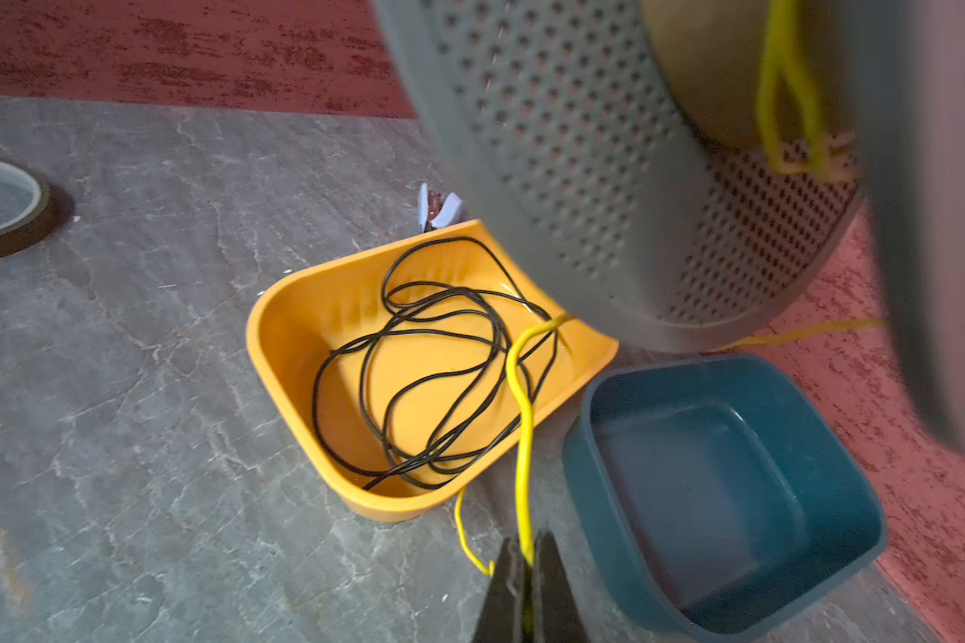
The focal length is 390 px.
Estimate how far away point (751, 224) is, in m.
0.117
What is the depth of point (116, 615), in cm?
18.3
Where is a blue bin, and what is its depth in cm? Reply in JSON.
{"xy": [729, 508], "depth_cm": 33.3}
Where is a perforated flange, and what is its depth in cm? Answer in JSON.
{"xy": [651, 227], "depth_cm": 9.8}
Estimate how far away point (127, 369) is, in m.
0.244
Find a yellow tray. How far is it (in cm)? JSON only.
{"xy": [321, 306], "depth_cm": 27.2}
